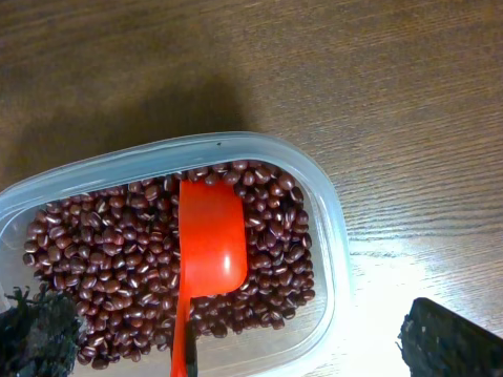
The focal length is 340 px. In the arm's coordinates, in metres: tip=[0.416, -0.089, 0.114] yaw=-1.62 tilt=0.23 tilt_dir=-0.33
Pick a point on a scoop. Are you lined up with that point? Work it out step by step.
Scoop: at (212, 244)
Spot straight below the gripper: (238, 240)
Error right in the image ~ -0.011 m
Error up in the image ~ -0.001 m
Image right, in the arm's axes = (cos(yaw), sin(yaw)) = (cos(-1.62), sin(-1.62)) = (-0.049, -0.999)
Image up, in the arm's axes = (-sin(yaw), cos(yaw)) = (0.999, -0.049)
Move = error right * image right + error up * image up = -0.011 * (-0.049, -0.999) + (-0.001) * (0.999, -0.049) = (0.000, 0.011) m
Target = tip + move = (0.416, -0.089) + (0.000, 0.011) = (0.416, -0.078) m
Length of the move = sqrt(0.000**2 + 0.011**2) = 0.011 m
Lined up (within 0.02 m)? 0.011 < 0.02, so yes
